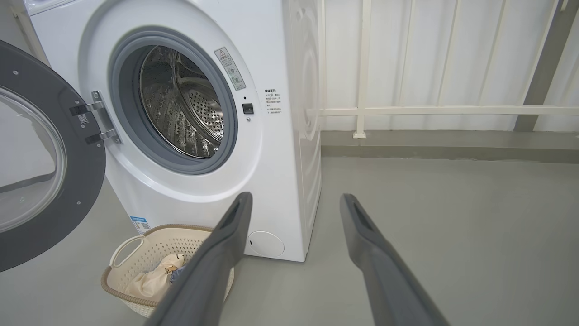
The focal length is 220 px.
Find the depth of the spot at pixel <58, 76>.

44.6 cm.

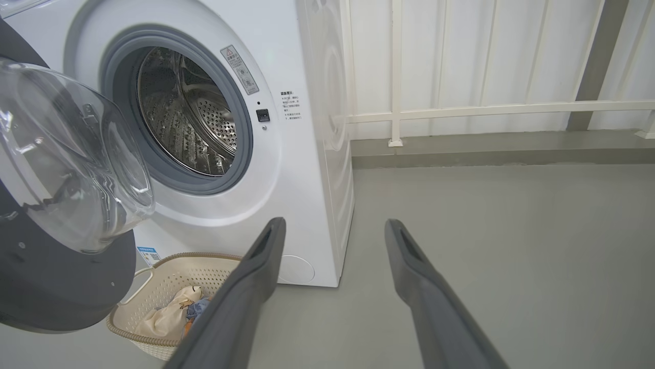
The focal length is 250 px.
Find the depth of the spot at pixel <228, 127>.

72.0 cm.

